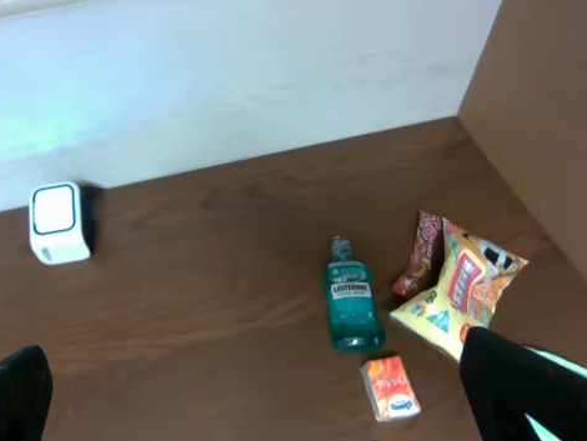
- Hey, can you tell me if the bottle at (356, 329) is narrower than 90 millimeters? Return a boolean.
- True
- To reach the snack bag at (453, 306), does the bottle at (356, 329) need to go left or right, judging by the image?
- Right.
